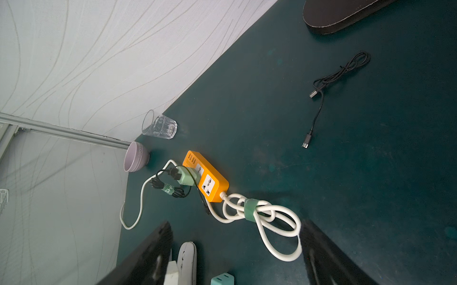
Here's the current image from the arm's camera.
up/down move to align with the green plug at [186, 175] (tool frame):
135 millimetres down
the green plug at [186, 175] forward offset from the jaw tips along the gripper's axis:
218 millimetres
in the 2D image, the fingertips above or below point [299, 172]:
below
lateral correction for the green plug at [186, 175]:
left
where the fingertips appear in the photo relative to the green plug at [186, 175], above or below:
below
